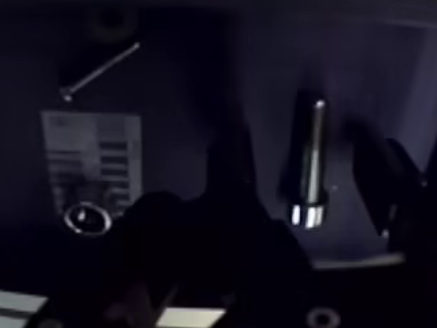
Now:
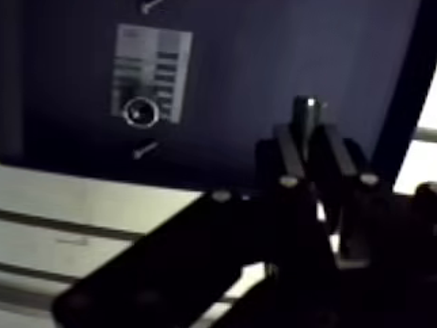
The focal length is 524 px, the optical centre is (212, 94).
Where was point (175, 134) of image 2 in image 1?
hidden
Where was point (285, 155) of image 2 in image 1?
on the gripper
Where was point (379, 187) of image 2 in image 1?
on the gripper
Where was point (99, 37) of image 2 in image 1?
[22, 127]
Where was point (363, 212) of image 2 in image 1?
on the gripper
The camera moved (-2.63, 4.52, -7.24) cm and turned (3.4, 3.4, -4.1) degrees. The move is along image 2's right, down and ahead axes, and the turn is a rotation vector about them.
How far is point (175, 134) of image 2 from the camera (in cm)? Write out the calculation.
Same point in image 1: hidden, so can't triangulate
Depth by eye ≈ 27.4 cm
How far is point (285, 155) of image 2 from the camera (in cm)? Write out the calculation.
Same point in image 1: it moves with the camera, so can't triangulate
Depth by eye ≈ 15.6 cm
